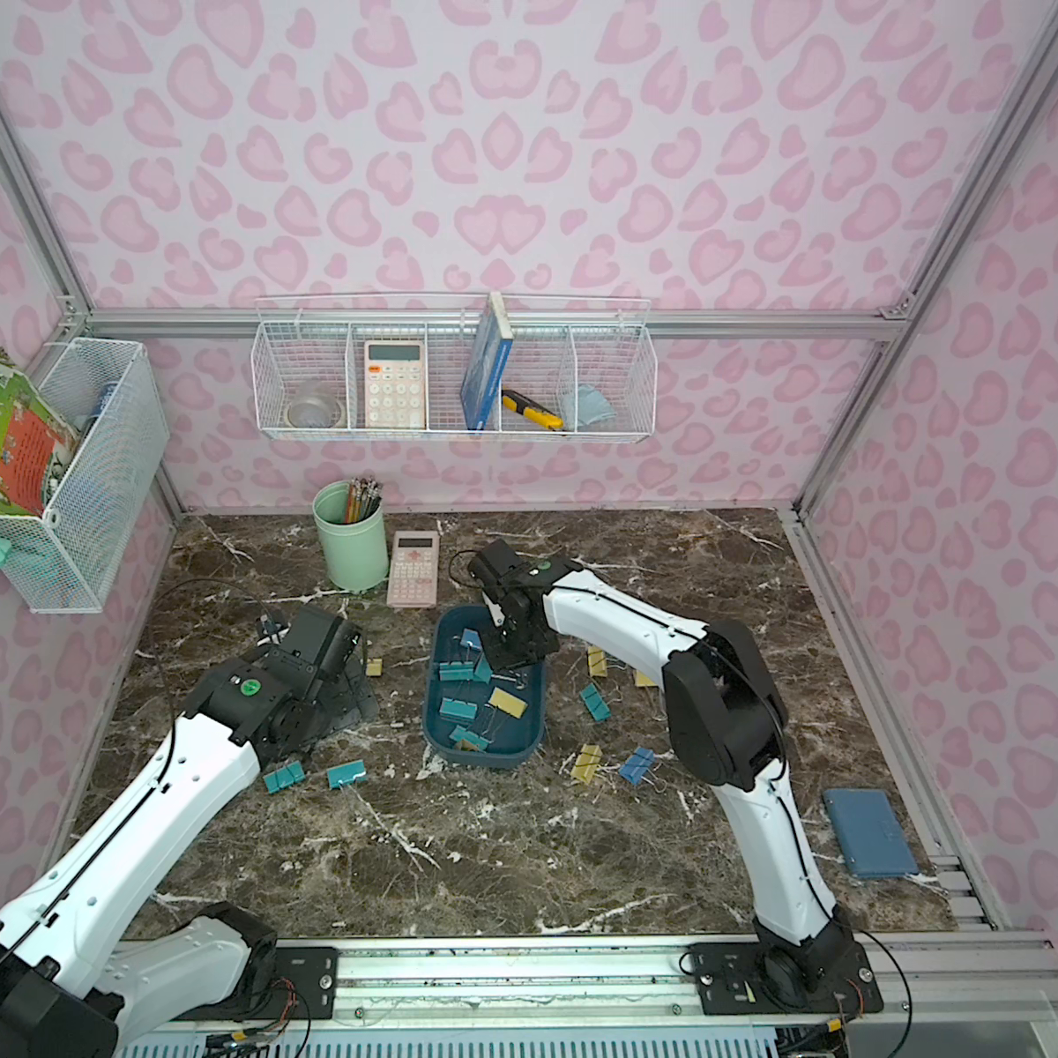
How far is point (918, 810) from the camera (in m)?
0.897
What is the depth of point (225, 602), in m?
1.106
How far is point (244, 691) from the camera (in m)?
0.524
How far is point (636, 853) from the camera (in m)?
0.844
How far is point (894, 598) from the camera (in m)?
1.044
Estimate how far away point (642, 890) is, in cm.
81.3
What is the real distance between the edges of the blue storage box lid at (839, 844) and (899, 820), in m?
0.093
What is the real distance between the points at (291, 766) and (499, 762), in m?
0.287
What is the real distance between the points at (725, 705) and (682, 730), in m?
0.044
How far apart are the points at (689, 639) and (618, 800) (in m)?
0.379
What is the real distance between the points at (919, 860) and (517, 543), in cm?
71.9
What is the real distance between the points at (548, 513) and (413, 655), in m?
0.385
